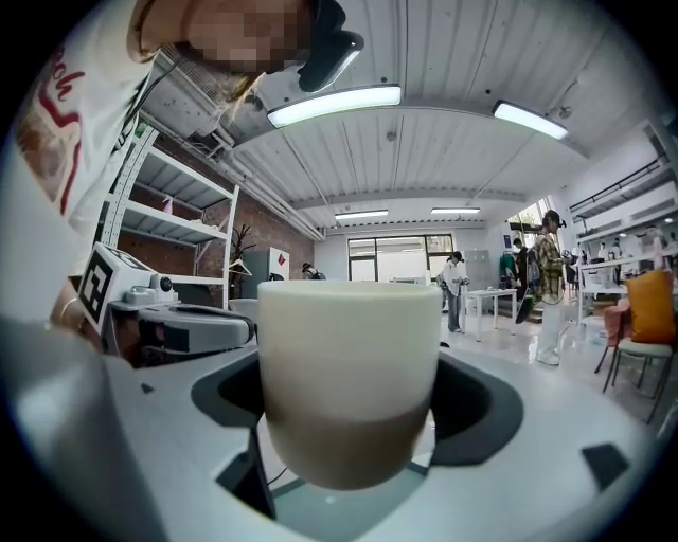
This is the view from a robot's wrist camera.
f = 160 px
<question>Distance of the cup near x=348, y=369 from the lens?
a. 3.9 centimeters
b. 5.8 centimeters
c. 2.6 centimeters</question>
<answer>b</answer>
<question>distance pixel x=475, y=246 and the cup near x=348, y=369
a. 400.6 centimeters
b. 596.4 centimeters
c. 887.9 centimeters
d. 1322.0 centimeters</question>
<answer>b</answer>
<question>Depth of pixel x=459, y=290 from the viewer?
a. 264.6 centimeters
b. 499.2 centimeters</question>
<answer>a</answer>
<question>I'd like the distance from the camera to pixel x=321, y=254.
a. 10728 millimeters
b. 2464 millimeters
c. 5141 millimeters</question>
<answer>c</answer>
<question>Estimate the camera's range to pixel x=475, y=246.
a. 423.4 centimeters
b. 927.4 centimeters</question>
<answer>a</answer>
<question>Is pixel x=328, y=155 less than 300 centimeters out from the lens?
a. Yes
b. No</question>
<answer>a</answer>
